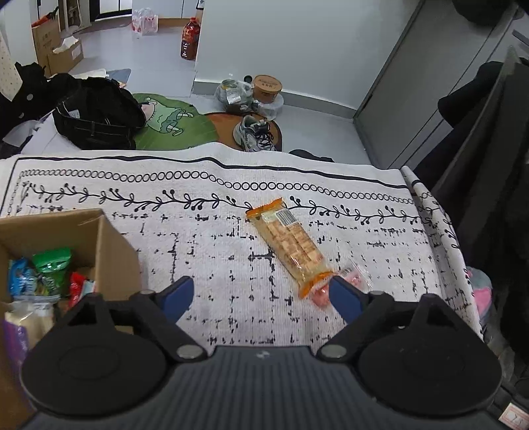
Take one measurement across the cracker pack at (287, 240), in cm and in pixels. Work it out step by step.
Actual size ≈ 9.5 cm
Edge pixels: (264, 205), (316, 283)
Size in the image = √((316 − 264)² + (283 − 205)²) = 94 px
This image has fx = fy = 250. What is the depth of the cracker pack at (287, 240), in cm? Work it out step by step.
Depth = focal length × actual size / size in the image = 250 × 9.5 / 94 = 25.3 cm
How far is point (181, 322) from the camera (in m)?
0.201
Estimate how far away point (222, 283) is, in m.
0.227
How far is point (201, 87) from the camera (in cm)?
103.2
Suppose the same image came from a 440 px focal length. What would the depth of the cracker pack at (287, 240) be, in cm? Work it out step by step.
Depth = focal length × actual size / size in the image = 440 × 9.5 / 94 = 44.5 cm
